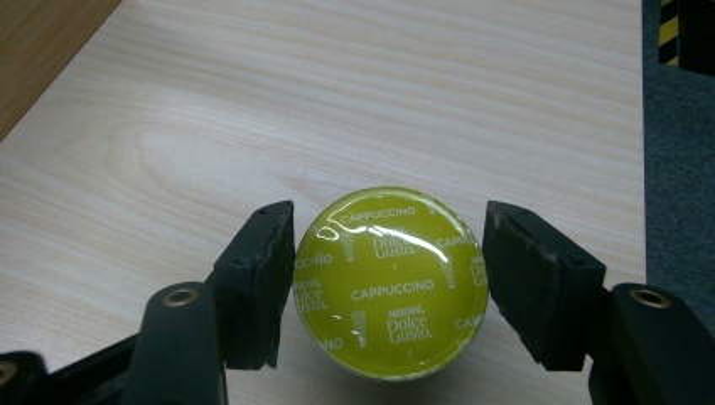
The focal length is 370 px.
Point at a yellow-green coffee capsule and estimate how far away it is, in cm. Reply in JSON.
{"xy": [390, 294], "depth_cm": 8.4}
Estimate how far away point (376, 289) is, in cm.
8.5
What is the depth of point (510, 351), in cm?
12.5
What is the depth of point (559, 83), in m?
0.175
